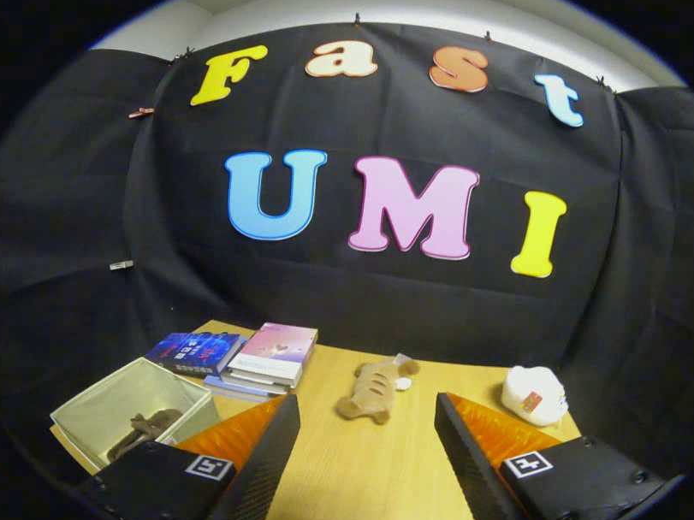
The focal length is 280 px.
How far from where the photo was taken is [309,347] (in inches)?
26.16

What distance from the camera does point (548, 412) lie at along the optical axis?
0.364 meters

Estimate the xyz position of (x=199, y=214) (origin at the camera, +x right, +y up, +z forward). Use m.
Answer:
(-0.541, 0.204, 0.925)

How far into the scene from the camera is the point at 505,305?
77.3 centimetres

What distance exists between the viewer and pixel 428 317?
821mm

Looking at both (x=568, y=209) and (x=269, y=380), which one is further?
(x=568, y=209)

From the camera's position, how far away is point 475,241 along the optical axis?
0.762 metres

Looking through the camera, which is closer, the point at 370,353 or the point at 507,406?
the point at 507,406

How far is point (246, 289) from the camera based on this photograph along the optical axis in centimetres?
94.0

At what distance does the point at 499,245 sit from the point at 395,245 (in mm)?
315

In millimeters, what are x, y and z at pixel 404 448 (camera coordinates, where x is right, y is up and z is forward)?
(101, -406, 408)

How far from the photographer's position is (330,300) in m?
0.876

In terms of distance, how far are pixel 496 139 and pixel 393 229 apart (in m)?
0.466

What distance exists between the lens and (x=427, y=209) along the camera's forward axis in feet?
2.536

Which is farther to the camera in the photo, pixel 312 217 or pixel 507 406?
pixel 312 217

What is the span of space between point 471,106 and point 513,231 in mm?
473

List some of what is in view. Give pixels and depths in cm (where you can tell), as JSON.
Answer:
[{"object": "wooden table", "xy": [348, 510]}, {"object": "tan plush toy", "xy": [373, 387], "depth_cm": 54.5}, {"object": "fabric storage box", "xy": [98, 410]}, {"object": "brown shoe", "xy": [145, 429]}, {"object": "white pouch", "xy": [534, 395], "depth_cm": 40.1}]

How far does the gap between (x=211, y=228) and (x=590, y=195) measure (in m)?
1.326
